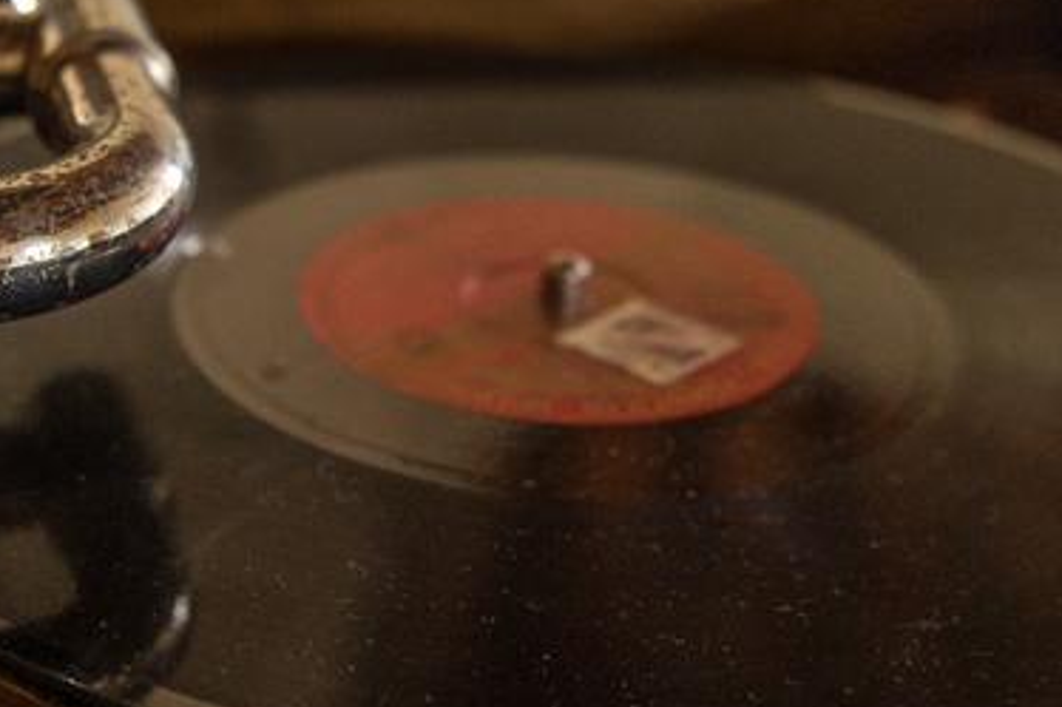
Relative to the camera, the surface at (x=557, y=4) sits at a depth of 0.679 m.
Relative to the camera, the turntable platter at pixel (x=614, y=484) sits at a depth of 0.468 m.
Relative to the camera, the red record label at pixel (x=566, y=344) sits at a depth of 0.515 m.
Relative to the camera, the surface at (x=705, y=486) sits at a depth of 0.469 m.
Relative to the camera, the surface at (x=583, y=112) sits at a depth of 0.627 m.
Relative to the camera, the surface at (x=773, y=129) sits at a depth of 0.617 m.
